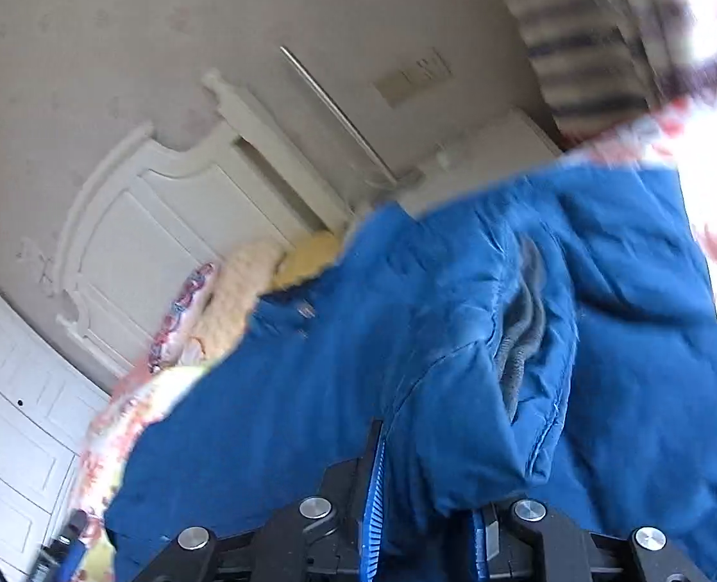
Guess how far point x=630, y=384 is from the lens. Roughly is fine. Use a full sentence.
Point x=630, y=384 appears at a camera distance of 11 cm.
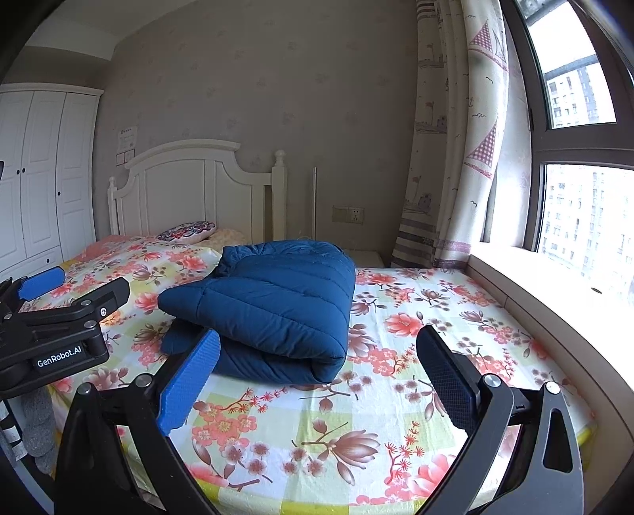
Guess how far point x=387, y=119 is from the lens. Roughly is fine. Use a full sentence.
Point x=387, y=119 appears at a camera distance of 114 cm.
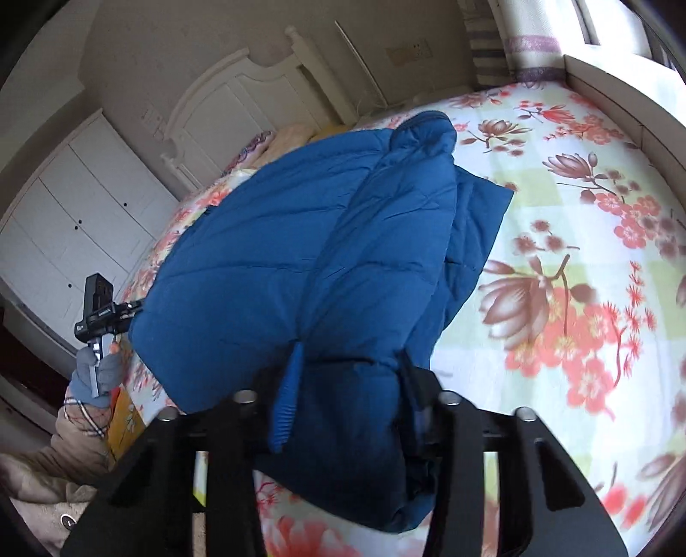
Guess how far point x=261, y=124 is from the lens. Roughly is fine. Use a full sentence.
Point x=261, y=124 appears at a camera distance of 119 cm.
